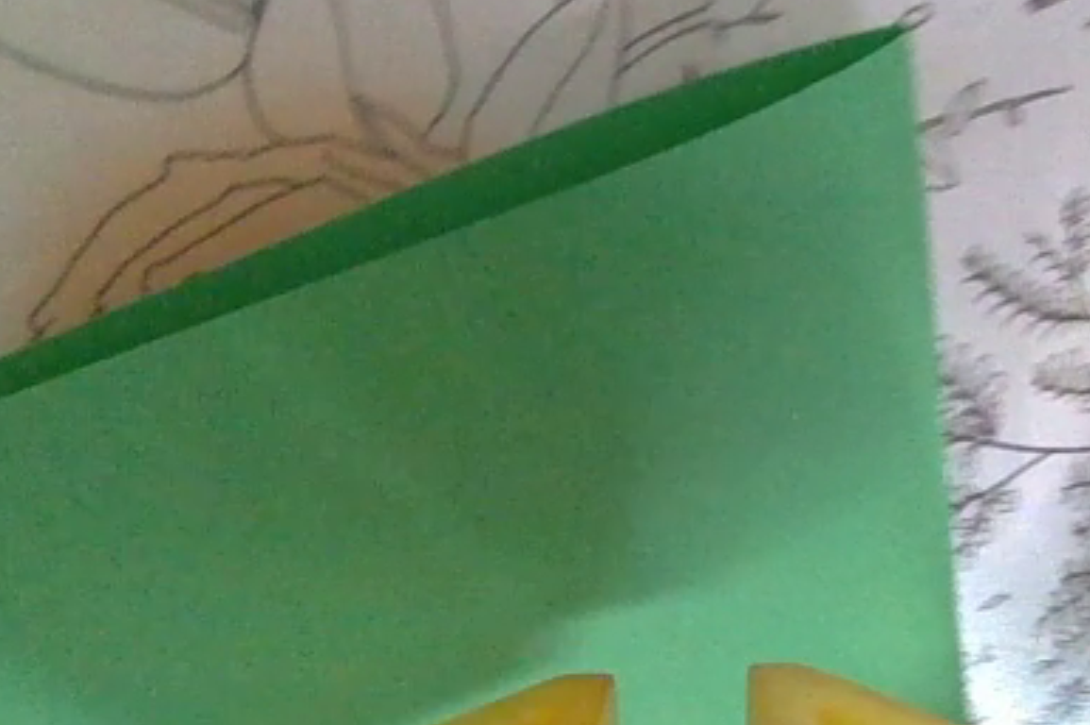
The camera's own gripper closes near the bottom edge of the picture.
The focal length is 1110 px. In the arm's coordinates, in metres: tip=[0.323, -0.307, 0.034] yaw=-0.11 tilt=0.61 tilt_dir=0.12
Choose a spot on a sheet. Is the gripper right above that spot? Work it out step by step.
Sheet: pixel (457, 460)
Going straight down, the gripper lands at: (594, 636)
Error right in the picture ~ -0.013 m
Error up in the picture ~ 0.023 m
Picture right, in the arm's axes = (cos(yaw), sin(yaw)) = (cos(-0.11), sin(-0.11)) = (0.994, -0.110)
Picture up, in the arm's axes = (-sin(yaw), cos(yaw)) = (0.110, 0.994)
Move = error right * picture right + error up * picture up = -0.013 * (0.994, -0.110) + 0.023 * (0.110, 0.994) = (-0.010, 0.024) m
Goal = tip + move = (0.323, -0.307) + (-0.010, 0.024) = (0.313, -0.283) m
Distance to move = sqrt((-0.010)**2 + 0.024**2) = 0.026 m
Lined up (within 0.02 m)? 0.026 >= 0.02, so no
